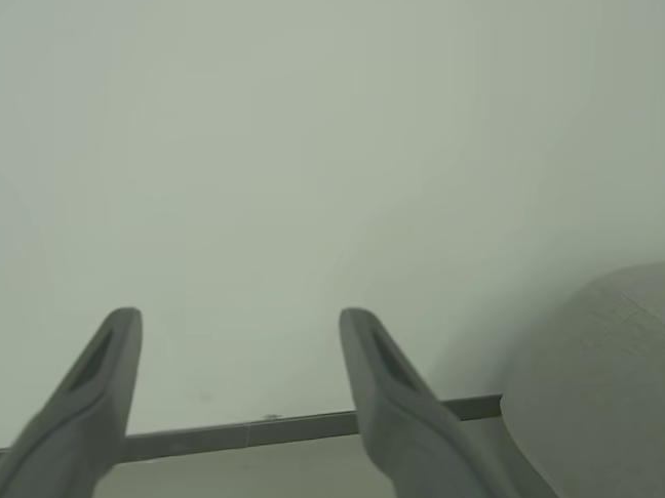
Prompt: Let me know the depth of the point at (91, 36).
A: 39 centimeters
B: 20 centimeters
Response: A: 39 centimeters

Prompt: What's the distance to the point at (103, 238) from the camera position?
A: 47 centimeters
B: 30 centimeters
Response: A: 47 centimeters

Prompt: The point at (553, 167) vs the point at (47, 48): is the first one farther from the camera?
A: No
B: Yes
Response: B: Yes

Prompt: nearer the camera? the point at (282, 470) or the point at (80, 89)
A: the point at (282, 470)
B: the point at (80, 89)
Response: B: the point at (80, 89)

Prompt: How far is the point at (282, 470) from the point at (103, 238)?
A: 75 centimeters
B: 39 centimeters
Response: B: 39 centimeters

Prompt: Estimate the camera's range to the point at (439, 244).
A: 32 centimeters
B: 61 centimeters
C: 113 centimeters
Response: B: 61 centimeters

Prompt: Please determine how far apart the point at (439, 244) and the point at (553, 167) are.
A: 8 centimeters
B: 4 centimeters
C: 15 centimeters
Response: C: 15 centimeters

